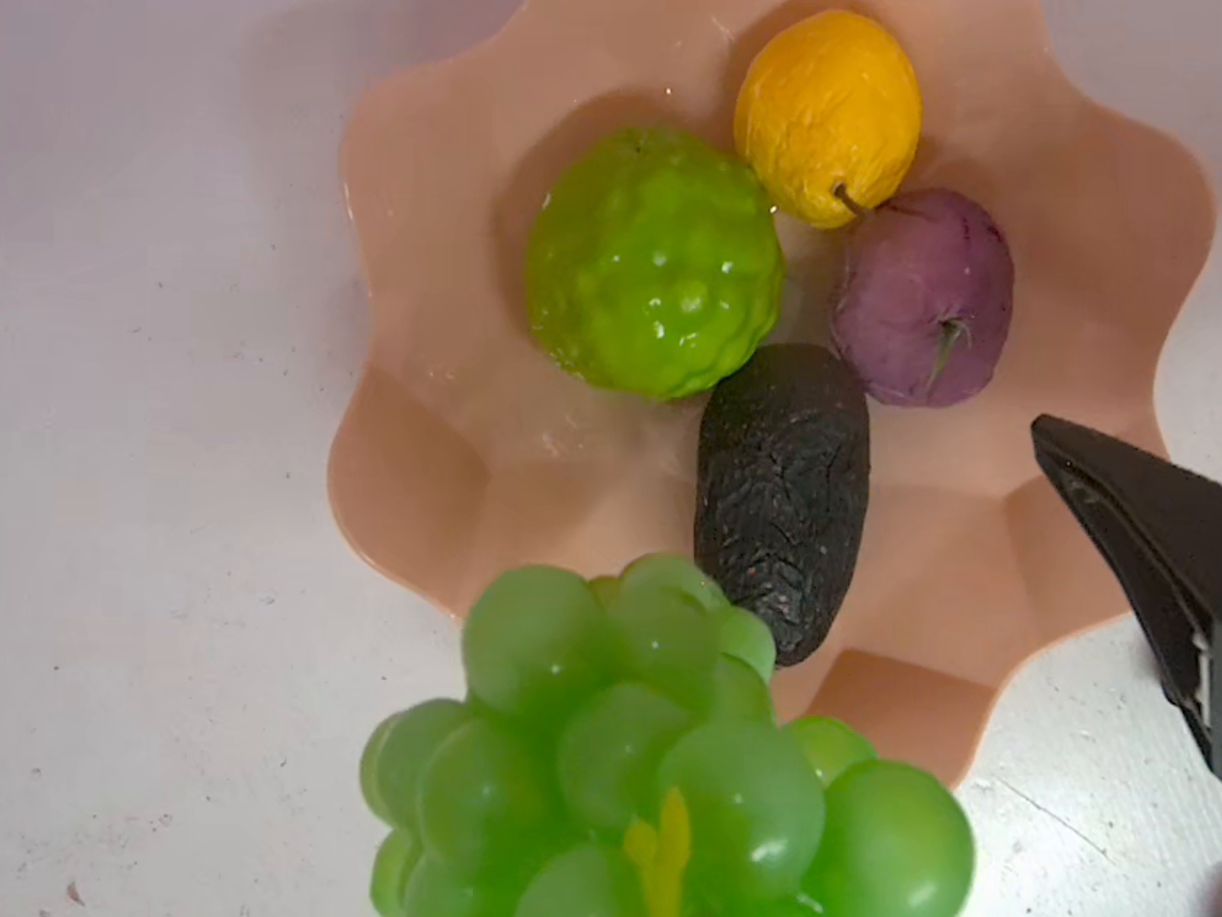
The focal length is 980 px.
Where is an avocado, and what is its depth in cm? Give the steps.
Pixel: (790, 422)
Endpoints: (774, 640), (790, 344)
Size in the image = √((790 − 774)² + (640 − 344)²) = 296 px
True size ≈ 8.1 cm
Depth = focal length × true size ÷ size in the image = 980 × 8.1 ÷ 296 = 26.8 cm
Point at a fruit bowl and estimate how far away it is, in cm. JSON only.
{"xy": [499, 465], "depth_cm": 31.1}
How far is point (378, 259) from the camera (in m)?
0.28
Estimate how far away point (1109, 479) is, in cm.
20.0
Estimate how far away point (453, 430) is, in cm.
30.2
